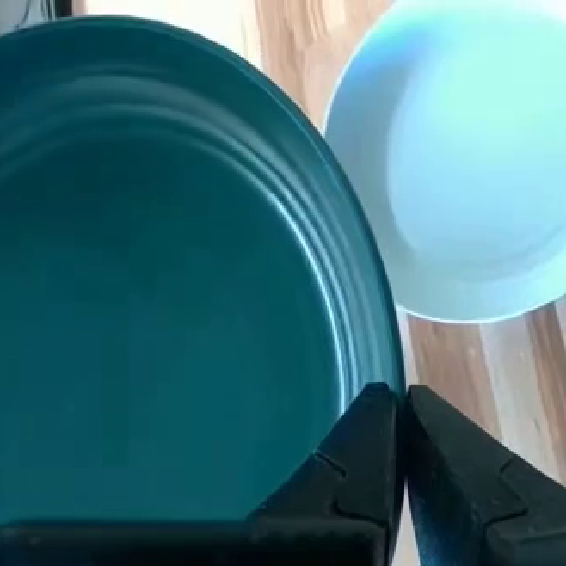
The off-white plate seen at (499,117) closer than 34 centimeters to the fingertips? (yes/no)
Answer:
yes
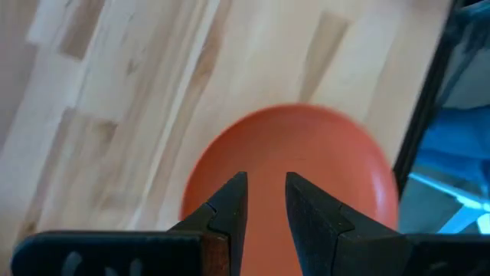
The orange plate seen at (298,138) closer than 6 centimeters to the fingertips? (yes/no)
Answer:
no
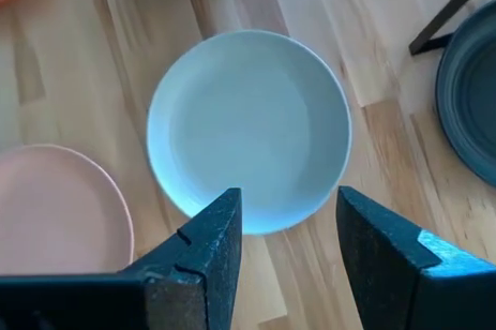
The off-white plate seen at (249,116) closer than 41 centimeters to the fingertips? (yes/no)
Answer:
yes
